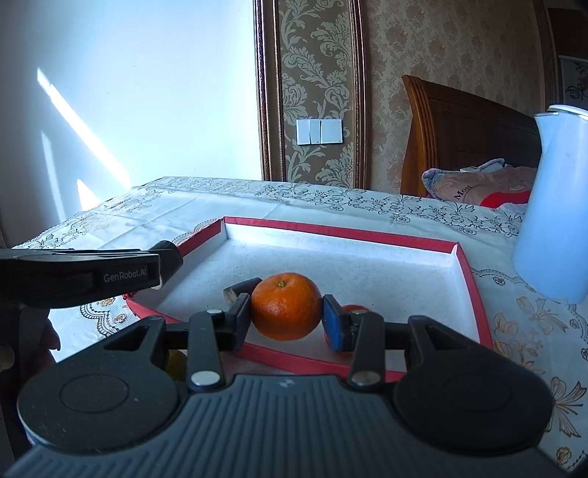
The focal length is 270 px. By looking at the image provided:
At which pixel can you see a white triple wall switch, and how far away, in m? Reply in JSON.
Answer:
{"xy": [318, 131], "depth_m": 0.905}

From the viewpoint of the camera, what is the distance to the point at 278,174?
923 millimetres

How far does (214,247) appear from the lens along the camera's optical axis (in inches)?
14.06

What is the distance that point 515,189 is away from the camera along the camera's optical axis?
0.89 metres

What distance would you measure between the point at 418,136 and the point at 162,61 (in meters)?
1.01

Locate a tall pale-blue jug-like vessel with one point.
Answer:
[551,221]

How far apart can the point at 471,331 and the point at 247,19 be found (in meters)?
0.99

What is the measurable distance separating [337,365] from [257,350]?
0.06 metres

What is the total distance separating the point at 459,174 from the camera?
93.2cm

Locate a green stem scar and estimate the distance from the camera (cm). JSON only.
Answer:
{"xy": [282, 284], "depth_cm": 13.5}

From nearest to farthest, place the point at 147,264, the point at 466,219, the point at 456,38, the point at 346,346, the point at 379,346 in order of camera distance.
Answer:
the point at 379,346
the point at 346,346
the point at 147,264
the point at 466,219
the point at 456,38

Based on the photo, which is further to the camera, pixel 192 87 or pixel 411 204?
pixel 192 87

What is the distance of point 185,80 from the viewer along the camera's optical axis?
76.7 centimetres

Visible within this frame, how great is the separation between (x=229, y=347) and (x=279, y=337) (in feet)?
0.13

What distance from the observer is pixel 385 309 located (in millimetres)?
238

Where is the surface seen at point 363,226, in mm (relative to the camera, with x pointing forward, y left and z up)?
(404, -118, 10)

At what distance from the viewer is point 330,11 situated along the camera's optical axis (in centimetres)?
73.6

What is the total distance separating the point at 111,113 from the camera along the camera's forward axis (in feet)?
2.42

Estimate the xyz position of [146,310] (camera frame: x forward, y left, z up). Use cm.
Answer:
(20.9, 12.1, -6.8)

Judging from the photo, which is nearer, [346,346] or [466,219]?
[346,346]
